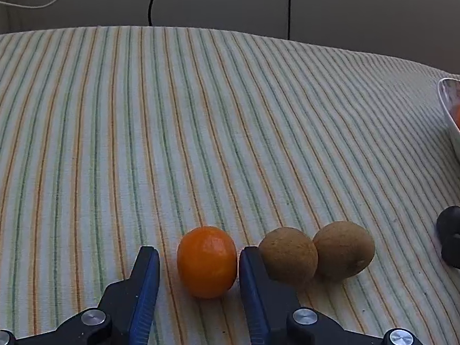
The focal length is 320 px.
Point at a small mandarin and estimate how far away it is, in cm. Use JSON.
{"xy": [207, 268], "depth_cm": 10.5}
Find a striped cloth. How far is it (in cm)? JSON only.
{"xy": [81, 138], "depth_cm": 16.0}
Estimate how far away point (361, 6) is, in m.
0.431
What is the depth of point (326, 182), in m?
0.165
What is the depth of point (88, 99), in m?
0.179
